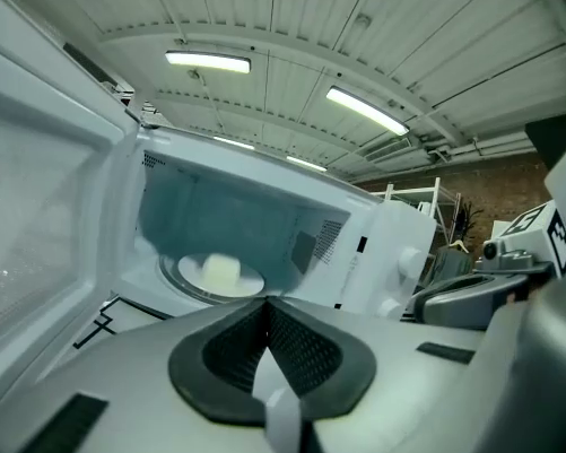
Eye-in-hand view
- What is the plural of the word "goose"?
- Geese
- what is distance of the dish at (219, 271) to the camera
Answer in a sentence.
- It's 0.25 metres away.
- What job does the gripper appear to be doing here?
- It seems to be putting something into a microwave or taking it out.
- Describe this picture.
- A gripper faces an open white microwave with a pale item on a round plate inside, in a room with a white ceiling and a brick wall.
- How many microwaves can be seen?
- There is one microwave.
